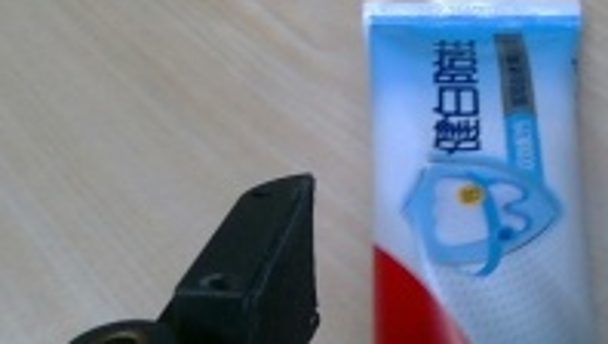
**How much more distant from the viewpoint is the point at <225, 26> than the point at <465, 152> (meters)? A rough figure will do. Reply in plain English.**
0.07 m, approximately.

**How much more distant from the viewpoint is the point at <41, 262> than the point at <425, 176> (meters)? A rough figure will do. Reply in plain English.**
0.04 m, approximately.

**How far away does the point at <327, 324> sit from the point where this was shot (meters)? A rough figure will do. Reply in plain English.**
That's 0.15 m.

